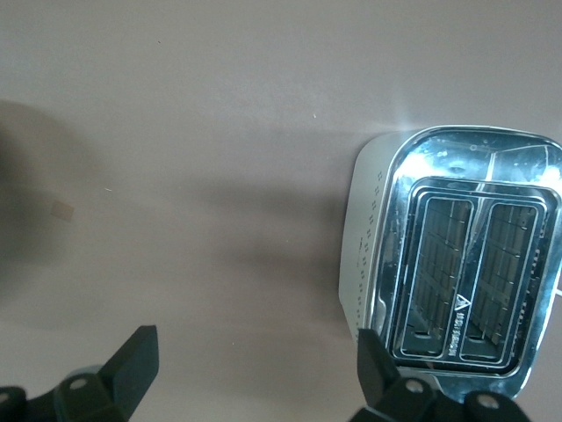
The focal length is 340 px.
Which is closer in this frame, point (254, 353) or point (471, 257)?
point (471, 257)

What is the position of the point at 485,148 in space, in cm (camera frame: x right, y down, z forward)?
(15.7, -5.0, 26.1)

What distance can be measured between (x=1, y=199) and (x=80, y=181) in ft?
0.373

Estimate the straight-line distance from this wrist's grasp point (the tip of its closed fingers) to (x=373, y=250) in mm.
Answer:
154

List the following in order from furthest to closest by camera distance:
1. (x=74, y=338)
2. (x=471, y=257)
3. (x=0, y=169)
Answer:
(x=74, y=338), (x=0, y=169), (x=471, y=257)

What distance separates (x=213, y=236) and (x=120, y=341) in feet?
0.703

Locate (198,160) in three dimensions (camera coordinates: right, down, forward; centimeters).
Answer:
(-11.2, -6.8, 44.6)

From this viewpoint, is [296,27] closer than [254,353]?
Yes

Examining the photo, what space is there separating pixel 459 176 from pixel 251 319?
34.0cm

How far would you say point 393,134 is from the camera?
0.349 meters

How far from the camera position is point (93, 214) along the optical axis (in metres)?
0.460

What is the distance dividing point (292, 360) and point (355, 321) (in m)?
0.200

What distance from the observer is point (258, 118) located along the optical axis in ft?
1.427

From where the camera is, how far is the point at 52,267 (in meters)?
0.474

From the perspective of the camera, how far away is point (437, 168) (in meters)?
0.264

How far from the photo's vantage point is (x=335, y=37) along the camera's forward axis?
0.416m

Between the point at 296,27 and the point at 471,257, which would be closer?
the point at 471,257

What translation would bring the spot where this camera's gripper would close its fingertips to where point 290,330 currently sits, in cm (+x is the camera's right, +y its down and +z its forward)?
(2.1, 10.9, 32.4)

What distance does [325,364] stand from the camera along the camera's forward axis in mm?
497

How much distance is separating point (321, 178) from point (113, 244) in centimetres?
30.0

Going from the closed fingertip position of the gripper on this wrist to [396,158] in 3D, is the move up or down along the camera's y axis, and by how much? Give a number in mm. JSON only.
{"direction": "up", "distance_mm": 103}

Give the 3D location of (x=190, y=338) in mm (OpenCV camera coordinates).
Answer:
(-134, 184, 493)

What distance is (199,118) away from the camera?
43.6cm

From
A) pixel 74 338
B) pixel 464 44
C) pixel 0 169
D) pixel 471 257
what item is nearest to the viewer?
pixel 471 257

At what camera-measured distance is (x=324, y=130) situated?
0.436 m

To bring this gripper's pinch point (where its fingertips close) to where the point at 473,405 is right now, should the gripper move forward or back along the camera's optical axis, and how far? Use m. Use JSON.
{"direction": "back", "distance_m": 0.069}

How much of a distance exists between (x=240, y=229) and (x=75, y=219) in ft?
0.744
